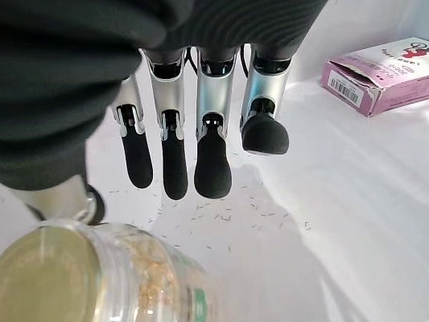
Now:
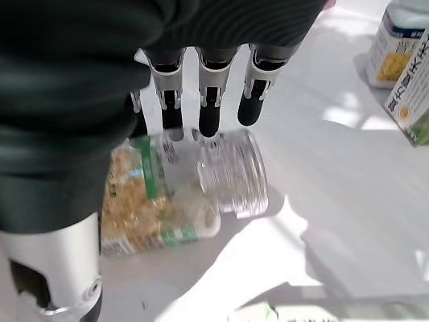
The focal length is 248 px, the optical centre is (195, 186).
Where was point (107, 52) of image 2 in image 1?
on the gripper
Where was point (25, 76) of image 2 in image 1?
on the gripper
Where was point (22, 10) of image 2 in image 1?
on the gripper
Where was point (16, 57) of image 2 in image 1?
on the gripper
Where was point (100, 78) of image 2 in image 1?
on the gripper
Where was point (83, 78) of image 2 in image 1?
on the gripper
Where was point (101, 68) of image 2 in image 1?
on the gripper
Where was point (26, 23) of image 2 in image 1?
on the gripper
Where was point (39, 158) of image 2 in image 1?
on the gripper
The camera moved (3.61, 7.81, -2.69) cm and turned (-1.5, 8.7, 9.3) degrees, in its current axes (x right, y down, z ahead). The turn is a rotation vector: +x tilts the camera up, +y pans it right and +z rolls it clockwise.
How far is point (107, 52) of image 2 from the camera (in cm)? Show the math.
In image 1: it moves with the camera, so can't triangulate
Depth ≈ 4.6 cm
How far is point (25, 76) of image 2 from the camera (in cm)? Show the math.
In image 1: it moves with the camera, so can't triangulate
Depth ≈ 4.1 cm
